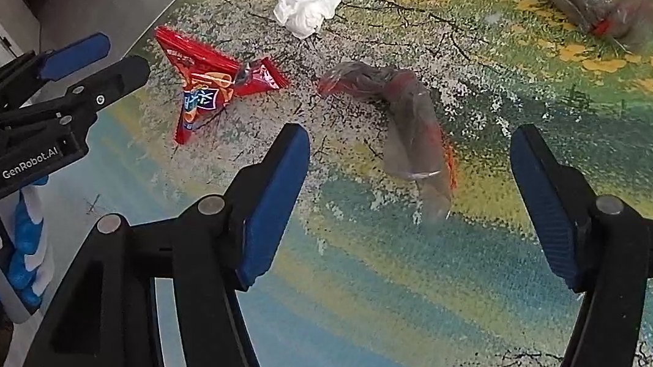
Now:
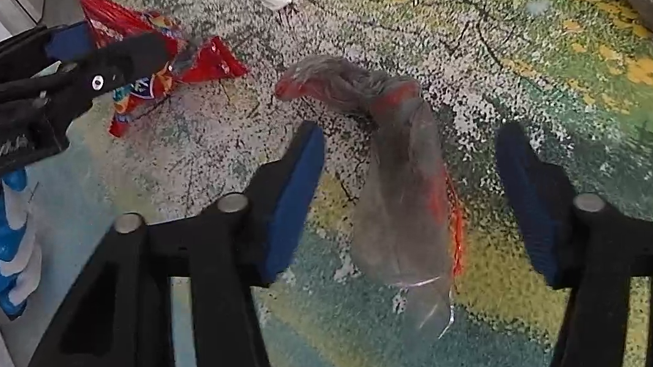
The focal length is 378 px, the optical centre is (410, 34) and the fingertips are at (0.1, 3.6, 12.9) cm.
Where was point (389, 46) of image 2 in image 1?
[391, 55]
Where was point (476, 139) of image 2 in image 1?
[456, 107]
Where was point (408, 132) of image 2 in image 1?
[411, 100]
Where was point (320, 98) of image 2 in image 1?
[348, 92]
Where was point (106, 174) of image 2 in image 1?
[173, 174]
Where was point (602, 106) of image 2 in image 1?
[541, 78]
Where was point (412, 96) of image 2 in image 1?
[412, 79]
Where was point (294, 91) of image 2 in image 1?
[329, 89]
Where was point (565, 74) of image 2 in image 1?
[514, 60]
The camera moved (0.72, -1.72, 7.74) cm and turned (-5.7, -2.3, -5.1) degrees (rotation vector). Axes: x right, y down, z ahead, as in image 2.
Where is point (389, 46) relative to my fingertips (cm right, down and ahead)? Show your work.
Same point in image 1: (391, 55)
Lens distortion: small
Corrected for the turn = (391, 55) rotated by (5.7, 2.3, 5.1) degrees = (406, 16)
Shift in y = 16 - 46 = -30 px
Pixels from centre = 16 - 34 = -18 px
Depth = (focal length * move down - pixels from centre * move ahead) / shift = (378 * (-1.72) - (-18) * 7.74) / (-30) = (-650.16 - (-139.32)) / (-30) = -510.84 / (-30) = 17.0 cm
Right of the camera = (x - centre x) * depth / focal length = (389 - 410) * 17.0 / 378 = -0.9 cm
Down from the camera = (y - centre y) * depth / focal length = (46 - 34) * 17.0 / 378 = 0.5 cm
From the fingertips = (right, down, depth) - fingertips = (-0.9, 0.5, 17.0) - (0.1, 3.6, 12.9) = (-1.0, -3.1, 4.1) cm
Between the fingers? no
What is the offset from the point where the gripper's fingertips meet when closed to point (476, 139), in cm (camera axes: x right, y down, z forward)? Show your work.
Same point in image 1: (456, 107)
Lens distortion: small
Corrected for the turn = (456, 107) rotated by (5.7, 2.3, 5.1) degrees = (466, 73)
Shift in y = 73 - 139 = -66 px
Pixels from centre = 73 - 34 = 39 px
Depth = (focal length * move down - pixels from centre * move ahead) / shift = (378 * (-1.72) - 39 * 7.74) / (-66) = (-650.16 - 301.86) / (-66) = -952.02 / (-66) = 14.4 cm
Right of the camera ~ 2.6 cm
Down from the camera ~ 4.2 cm
From the fingertips = (right, down, depth) - fingertips = (2.6, 4.2, 14.4) - (0.1, 3.6, 12.9) = (2.5, 0.6, 1.5) cm
Between the fingers? maybe
